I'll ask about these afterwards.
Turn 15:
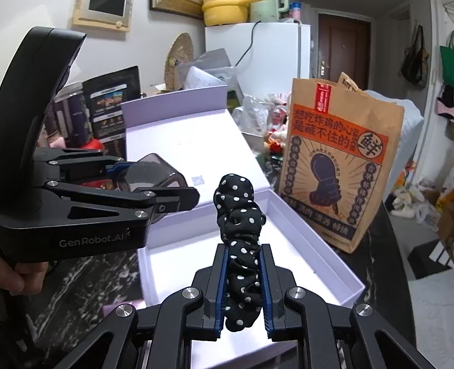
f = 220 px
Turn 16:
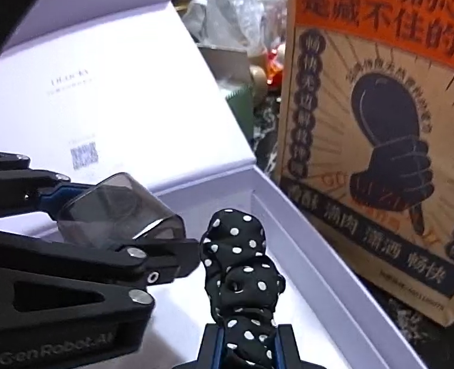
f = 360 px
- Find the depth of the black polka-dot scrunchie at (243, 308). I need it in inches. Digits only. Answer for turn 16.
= 4.4
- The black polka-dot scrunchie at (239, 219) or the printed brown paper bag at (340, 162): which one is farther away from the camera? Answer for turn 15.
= printed brown paper bag
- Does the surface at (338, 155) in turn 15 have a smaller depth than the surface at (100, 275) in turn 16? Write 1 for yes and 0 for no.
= 0
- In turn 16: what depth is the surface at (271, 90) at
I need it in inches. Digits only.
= 17.6
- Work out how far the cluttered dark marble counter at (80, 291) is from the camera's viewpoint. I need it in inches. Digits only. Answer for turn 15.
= 10.0
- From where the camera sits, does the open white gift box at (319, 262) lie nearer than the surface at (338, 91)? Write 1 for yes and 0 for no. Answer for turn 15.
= 0
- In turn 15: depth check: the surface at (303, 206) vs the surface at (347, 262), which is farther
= surface at (303, 206)
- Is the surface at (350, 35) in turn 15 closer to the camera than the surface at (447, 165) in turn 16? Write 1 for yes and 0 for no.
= 0
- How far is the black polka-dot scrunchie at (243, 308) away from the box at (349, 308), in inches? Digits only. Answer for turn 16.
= 3.4
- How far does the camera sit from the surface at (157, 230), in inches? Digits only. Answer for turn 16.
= 5.7
